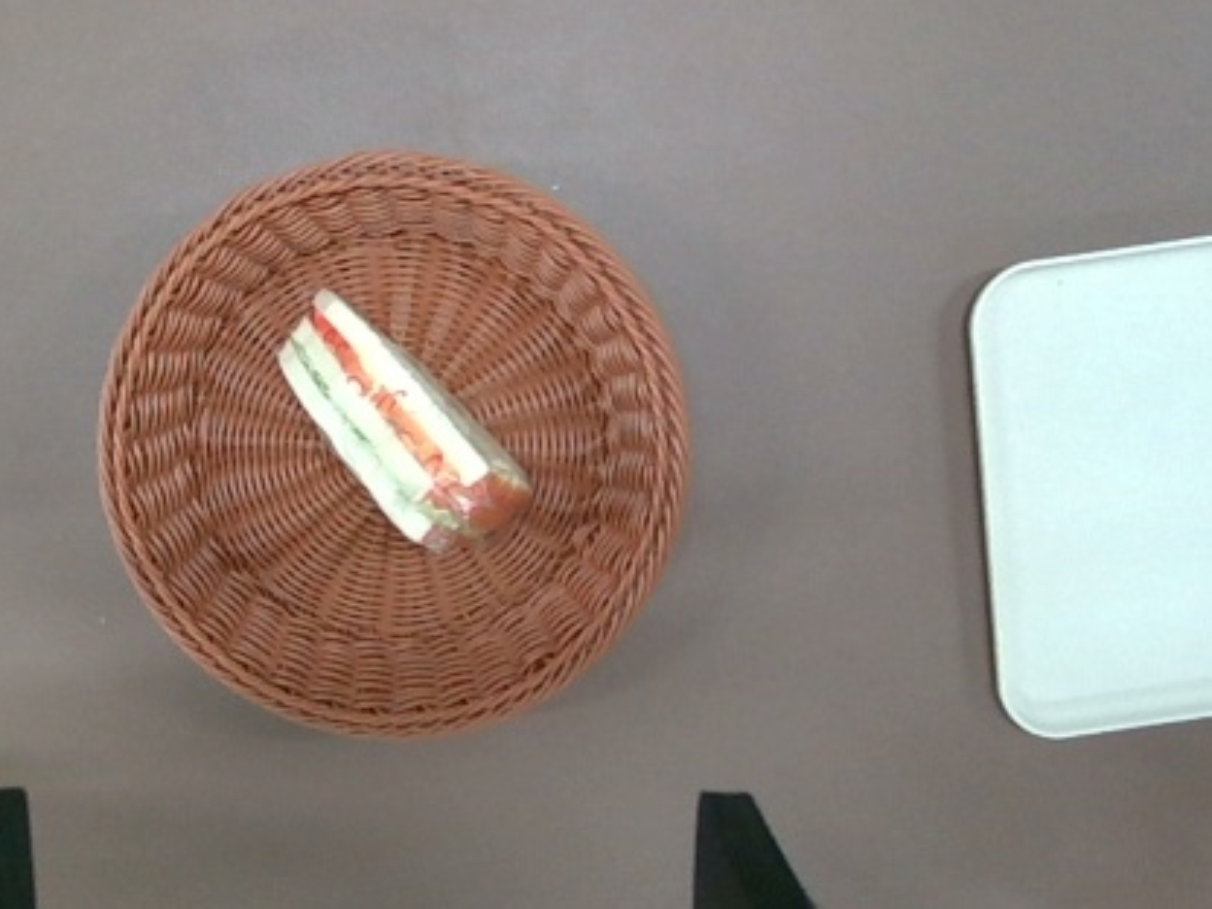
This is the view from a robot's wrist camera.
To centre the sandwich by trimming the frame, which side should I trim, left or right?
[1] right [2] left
1
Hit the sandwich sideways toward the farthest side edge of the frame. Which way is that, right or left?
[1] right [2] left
1
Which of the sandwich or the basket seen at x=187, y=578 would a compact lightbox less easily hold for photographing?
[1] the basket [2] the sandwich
1
